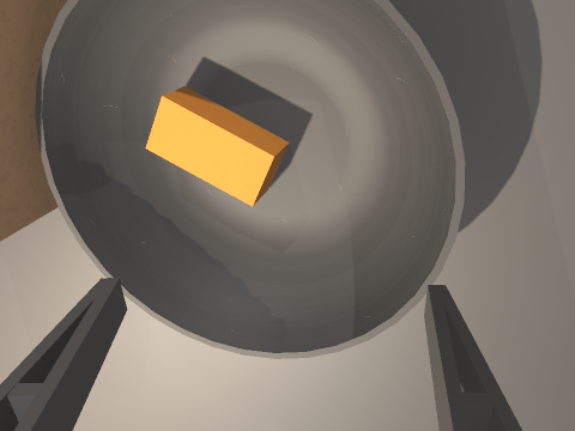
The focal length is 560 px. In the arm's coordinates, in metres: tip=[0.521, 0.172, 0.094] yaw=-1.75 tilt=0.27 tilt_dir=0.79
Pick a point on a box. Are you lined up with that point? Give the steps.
Box: pixel (5, 92)
Spot straight below the gripper: (375, 136)
Offset right in the image ≈ -0.129 m
Offset up in the image ≈ 0.018 m
Image right, in the arm's axes = (cos(yaw), sin(yaw)) = (cos(-1.75), sin(-1.75)) = (-0.178, -0.984)
Image up, in the arm's axes = (-sin(yaw), cos(yaw)) = (0.984, -0.178)
Move = offset right · image right + offset up · image up = -0.129 · (-0.178, -0.984) + 0.018 · (0.984, -0.178) = (0.041, 0.124) m
Goal = tip + move = (0.521, 0.172) + (0.041, 0.124) = (0.562, 0.296) m
Distance to move = √(0.041² + 0.124²) = 0.131 m
Lined up (within 0.02 m)? 0.131 ≥ 0.02, so no
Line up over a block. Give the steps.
Block: pixel (216, 144)
Spot straight below the gripper: (375, 136)
Offset right in the image ≈ -0.060 m
Offset up in the image ≈ -0.004 m
Image right, in the arm's axes = (cos(yaw), sin(yaw)) = (cos(-1.75), sin(-1.75)) = (-0.178, -0.984)
Image up, in the arm's axes = (-sin(yaw), cos(yaw)) = (0.984, -0.178)
Move = offset right · image right + offset up · image up = -0.060 · (-0.178, -0.984) + (-0.004) · (0.984, -0.178) = (0.007, 0.060) m
Goal = tip + move = (0.521, 0.172) + (0.007, 0.060) = (0.528, 0.232) m
Distance to move = √(0.007² + 0.060²) = 0.060 m
Lined up before the move (within 0.02 m)? 0.060 ≥ 0.02, so no
